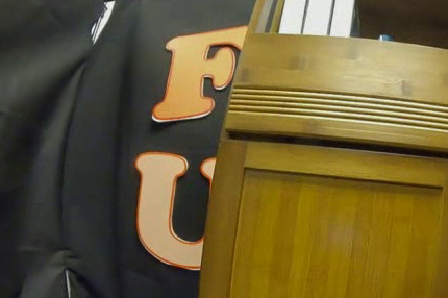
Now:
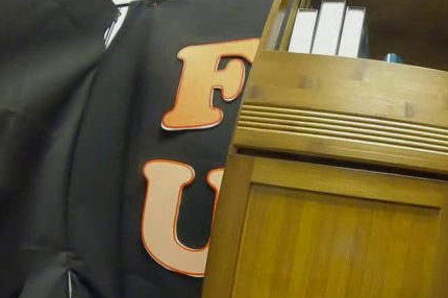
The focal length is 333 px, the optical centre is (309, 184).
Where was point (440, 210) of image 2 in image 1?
[442, 190]
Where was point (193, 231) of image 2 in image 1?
[188, 224]
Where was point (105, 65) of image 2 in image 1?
[93, 60]
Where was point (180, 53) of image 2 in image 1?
[169, 44]
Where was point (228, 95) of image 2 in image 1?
[219, 83]
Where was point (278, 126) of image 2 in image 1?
[271, 108]
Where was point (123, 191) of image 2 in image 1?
[117, 186]
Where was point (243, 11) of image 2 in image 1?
[230, 1]
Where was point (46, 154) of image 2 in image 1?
[37, 153]
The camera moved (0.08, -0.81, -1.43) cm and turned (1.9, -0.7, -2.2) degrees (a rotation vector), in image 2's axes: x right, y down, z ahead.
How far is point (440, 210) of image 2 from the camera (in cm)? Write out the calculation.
In image 1: (442, 190)
Lens distortion: too large to triangulate
Depth ≈ 32.7 cm
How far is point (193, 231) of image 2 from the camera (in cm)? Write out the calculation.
In image 1: (188, 224)
Lens distortion: too large to triangulate
Depth ≈ 74.7 cm
